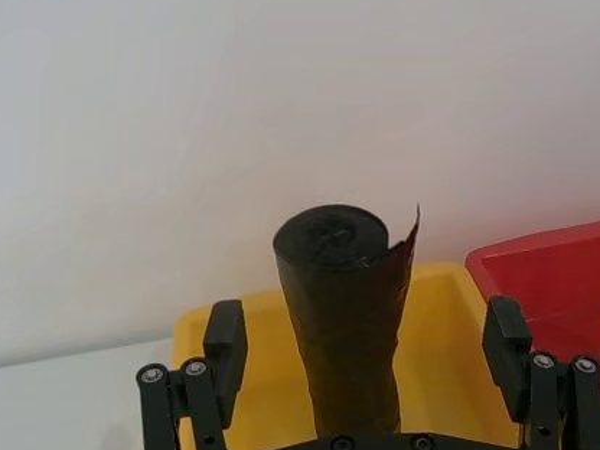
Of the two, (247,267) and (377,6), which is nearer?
(377,6)

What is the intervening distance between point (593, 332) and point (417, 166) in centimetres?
17.7

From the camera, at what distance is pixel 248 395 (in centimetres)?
37.9

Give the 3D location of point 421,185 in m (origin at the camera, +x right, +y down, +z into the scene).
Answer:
(0.082, -0.027, 0.379)

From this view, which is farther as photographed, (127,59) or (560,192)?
(560,192)

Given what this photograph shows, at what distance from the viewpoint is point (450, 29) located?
0.324 meters

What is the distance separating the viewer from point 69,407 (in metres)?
0.394

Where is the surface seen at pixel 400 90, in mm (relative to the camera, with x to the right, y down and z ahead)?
(60, -81, 341)

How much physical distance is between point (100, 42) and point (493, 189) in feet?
0.854

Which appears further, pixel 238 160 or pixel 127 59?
pixel 238 160

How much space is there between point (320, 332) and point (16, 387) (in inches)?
11.10

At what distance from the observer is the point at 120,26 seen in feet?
0.985

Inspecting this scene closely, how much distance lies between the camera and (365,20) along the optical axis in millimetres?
315

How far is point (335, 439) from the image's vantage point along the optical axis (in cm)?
11.6

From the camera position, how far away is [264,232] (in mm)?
390

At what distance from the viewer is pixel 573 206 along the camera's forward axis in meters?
0.405

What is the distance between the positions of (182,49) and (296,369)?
0.211m
